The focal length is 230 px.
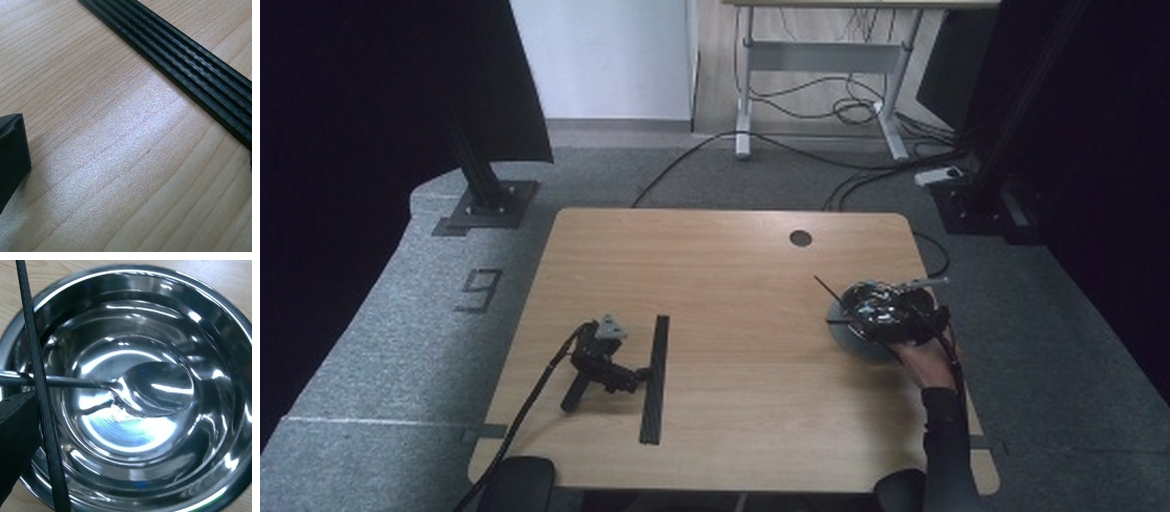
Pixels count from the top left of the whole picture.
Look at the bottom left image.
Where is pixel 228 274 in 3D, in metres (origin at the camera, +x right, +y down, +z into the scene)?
(0.093, -0.102, 0.205)

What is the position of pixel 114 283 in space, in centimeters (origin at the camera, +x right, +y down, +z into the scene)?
(-0.6, -6.1, 13.5)

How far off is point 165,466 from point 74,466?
0.050m

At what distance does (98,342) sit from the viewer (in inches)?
5.98

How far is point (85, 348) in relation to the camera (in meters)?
0.150

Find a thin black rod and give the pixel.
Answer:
(37, 381)

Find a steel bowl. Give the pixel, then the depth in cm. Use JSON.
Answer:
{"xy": [242, 339], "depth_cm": 12.1}

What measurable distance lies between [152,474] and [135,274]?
115mm

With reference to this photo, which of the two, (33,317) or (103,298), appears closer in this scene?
(33,317)

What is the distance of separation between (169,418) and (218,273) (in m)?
0.149

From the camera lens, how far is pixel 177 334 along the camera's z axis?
149 millimetres

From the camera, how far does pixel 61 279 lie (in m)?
0.127

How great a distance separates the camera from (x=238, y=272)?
0.207m

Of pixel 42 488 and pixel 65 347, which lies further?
pixel 65 347

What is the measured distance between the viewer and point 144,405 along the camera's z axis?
142 mm

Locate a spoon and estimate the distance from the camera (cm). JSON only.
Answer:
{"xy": [154, 388], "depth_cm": 14.2}

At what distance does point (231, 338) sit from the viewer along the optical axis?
12.7 centimetres

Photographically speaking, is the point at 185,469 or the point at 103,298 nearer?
the point at 185,469

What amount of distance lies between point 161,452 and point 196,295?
9.5 cm

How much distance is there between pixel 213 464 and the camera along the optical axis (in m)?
0.109
